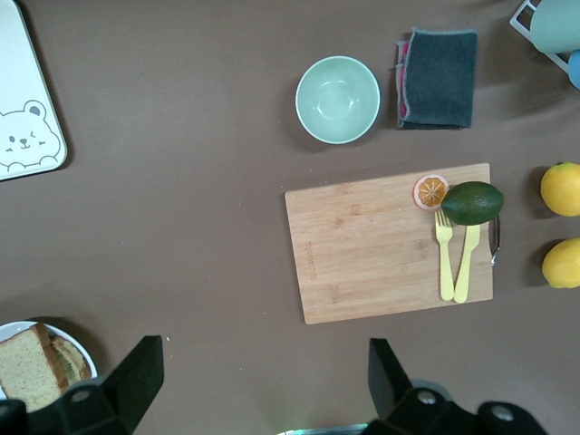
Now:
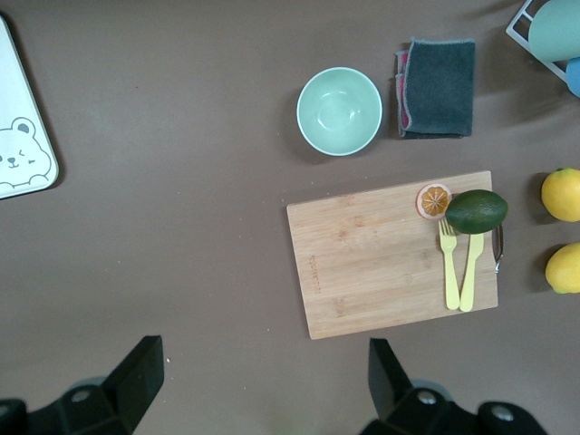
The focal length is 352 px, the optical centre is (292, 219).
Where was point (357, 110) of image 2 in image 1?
[356, 99]
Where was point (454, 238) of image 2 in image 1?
[450, 230]
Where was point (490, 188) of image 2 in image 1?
[488, 180]
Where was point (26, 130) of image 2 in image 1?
[37, 113]
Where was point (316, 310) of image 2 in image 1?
[312, 295]
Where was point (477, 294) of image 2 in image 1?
[471, 285]
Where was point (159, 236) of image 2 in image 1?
[161, 218]
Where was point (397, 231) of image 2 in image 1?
[393, 221]
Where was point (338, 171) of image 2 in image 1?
[336, 160]
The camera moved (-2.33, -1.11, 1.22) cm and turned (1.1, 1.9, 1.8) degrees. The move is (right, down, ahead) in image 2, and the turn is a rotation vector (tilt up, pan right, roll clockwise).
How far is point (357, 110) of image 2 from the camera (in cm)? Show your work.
In image 1: (356, 99)
Lens distortion: small
Without the rotation = (356, 99) rotated by (-1.1, -1.9, -1.8) degrees = (340, 105)
Shift in x = 340 - 357 = -17 px
Pixels from centre = 340 - 292 = 48 px
Depth = (focal length * move right - pixels from centre * move ahead) / shift = (352 * (-2.33) - 48 * 1.22) / (-17) = (-820.16 - 58.56) / (-17) = -878.72 / (-17) = 51.7 cm
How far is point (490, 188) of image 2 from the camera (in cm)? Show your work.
In image 1: (488, 180)
Lens distortion: small
Without the rotation = (488, 180) rotated by (-1.1, -1.9, -1.8) degrees = (471, 182)
Shift in x = 471 - 490 = -19 px
Pixels from centre = 471 - 292 = 179 px
Depth = (focal length * move right - pixels from centre * move ahead) / shift = (352 * (-2.33) - 179 * 1.22) / (-19) = (-820.16 - 218.38) / (-19) = -1038.54 / (-19) = 54.7 cm
